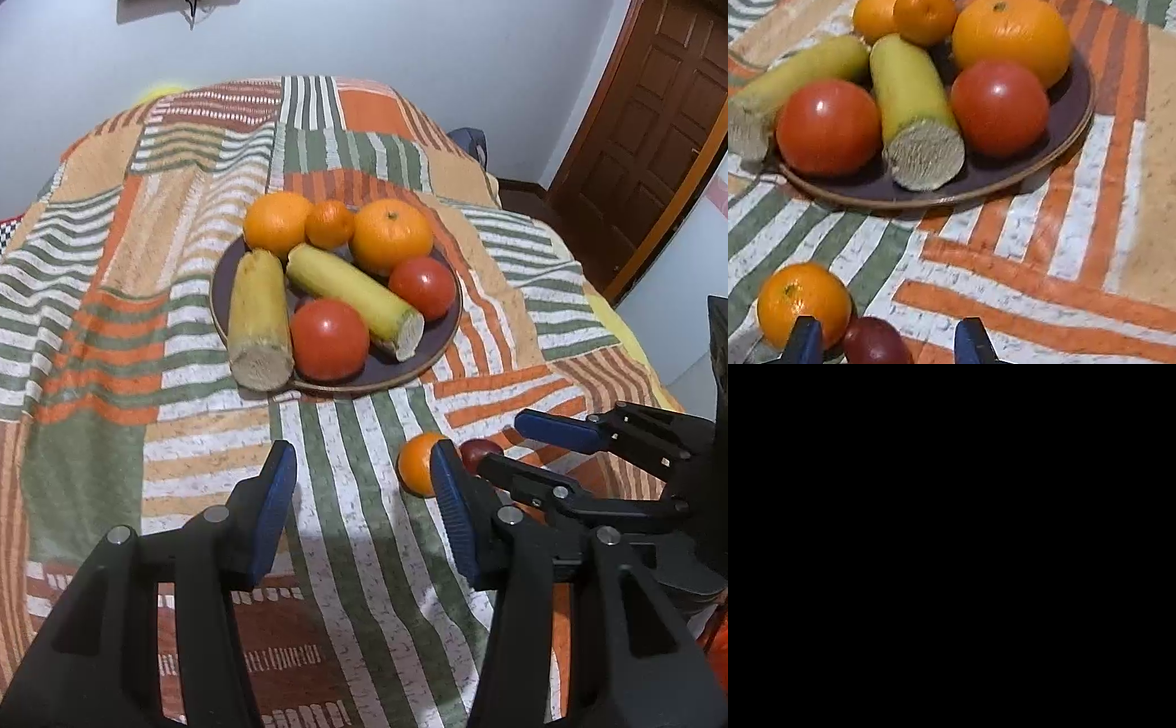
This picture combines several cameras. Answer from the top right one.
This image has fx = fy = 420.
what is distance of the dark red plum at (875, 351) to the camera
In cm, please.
That's 12.5 centimeters.

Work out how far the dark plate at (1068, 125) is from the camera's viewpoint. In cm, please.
20.5 centimeters, roughly.

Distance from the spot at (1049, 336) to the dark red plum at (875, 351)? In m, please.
Roughly 0.063 meters in a straight line.

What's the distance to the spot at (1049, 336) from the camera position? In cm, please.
Close to 14.3 centimeters.

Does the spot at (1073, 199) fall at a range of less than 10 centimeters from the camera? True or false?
False.

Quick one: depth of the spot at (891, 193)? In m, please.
Looks like 0.193 meters.

